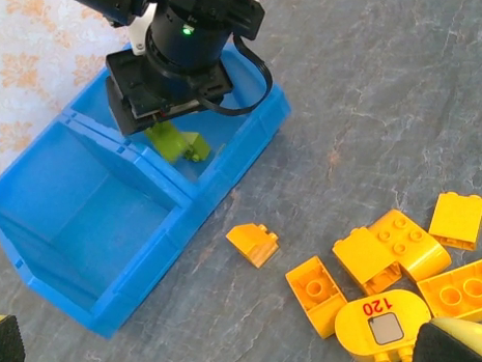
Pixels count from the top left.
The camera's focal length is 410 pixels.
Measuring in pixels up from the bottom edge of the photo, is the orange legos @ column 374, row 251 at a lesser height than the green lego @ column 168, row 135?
yes

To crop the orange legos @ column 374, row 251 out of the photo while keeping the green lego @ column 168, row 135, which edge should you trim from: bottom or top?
bottom

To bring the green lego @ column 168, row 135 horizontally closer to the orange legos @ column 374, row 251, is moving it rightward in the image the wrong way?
no

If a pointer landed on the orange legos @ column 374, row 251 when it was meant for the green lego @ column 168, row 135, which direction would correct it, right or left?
left

